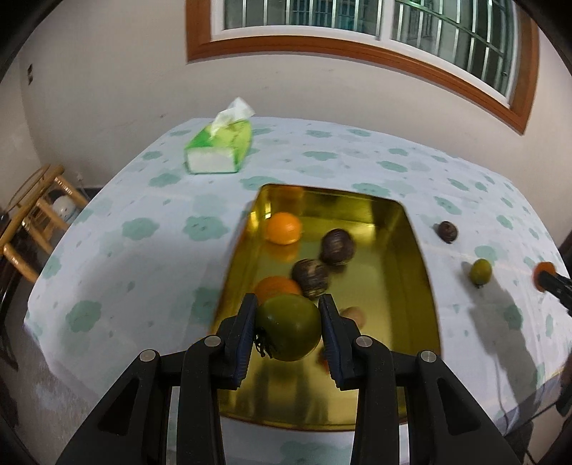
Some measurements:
**Turn this photo 90° to the right: does the tomato seen at (289, 328) end up above or below the dark fruit seen at (447, 231)?
(A) above (B) below**
A

**Tracing a straight line with your finger from the orange seen at (284, 228) toward the dark fruit seen at (447, 231), do you move left or right?
(A) right (B) left**
A

**To set a cup down as far from the gold tin seen at (414, 258) as possible, which side of the image should it go on, right or left?
(A) right (B) left**
B

**If the photo is cropped starting at the upper edge, would the dark fruit seen at (447, 231) be removed before the tomato seen at (289, 328)?
(A) yes (B) no**
A

**To put the cloth seen at (136, 258) dead centre, is aiming the camera a bit more to the left the correct fix?
(A) no (B) yes**
B

